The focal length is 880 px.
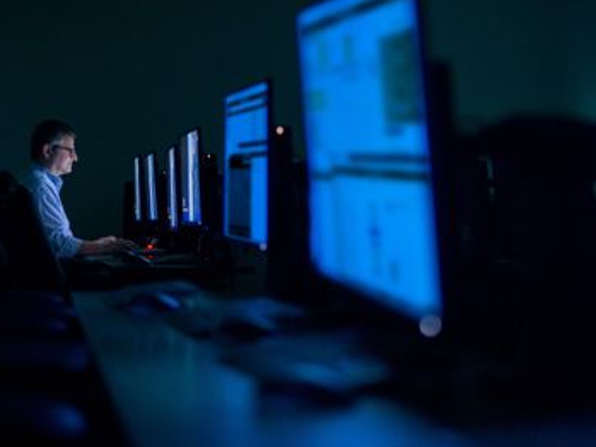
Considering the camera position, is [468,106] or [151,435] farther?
[468,106]

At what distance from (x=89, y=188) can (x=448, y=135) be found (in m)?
4.74

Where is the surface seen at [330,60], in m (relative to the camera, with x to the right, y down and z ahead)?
(0.05, -0.26, 1.41)

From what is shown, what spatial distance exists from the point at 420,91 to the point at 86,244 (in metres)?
2.96

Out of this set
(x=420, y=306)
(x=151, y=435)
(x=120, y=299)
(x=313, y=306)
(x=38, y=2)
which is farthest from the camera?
(x=38, y=2)

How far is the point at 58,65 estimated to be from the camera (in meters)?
5.47

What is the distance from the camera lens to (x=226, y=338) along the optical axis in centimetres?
153

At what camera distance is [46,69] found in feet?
17.9

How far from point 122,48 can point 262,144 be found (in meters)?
3.78

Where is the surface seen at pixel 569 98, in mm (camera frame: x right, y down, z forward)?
(1938, -896, 6293)

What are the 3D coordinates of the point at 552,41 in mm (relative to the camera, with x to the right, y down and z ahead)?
(1824, -1304, 6318)

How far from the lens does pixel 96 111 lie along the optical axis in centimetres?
555

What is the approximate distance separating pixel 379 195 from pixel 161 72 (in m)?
4.60

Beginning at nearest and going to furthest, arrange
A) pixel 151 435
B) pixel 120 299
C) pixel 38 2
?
pixel 151 435
pixel 120 299
pixel 38 2

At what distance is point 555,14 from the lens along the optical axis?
6.33 metres

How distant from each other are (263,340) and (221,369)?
20cm

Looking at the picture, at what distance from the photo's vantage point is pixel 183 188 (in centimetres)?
335

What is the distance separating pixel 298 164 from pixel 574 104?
4.68 metres

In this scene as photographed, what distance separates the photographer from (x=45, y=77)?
544 centimetres

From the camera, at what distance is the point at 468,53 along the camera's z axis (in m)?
6.14

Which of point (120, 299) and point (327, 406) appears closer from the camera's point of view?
point (327, 406)

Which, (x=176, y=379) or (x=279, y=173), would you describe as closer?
(x=176, y=379)

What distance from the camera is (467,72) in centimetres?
615
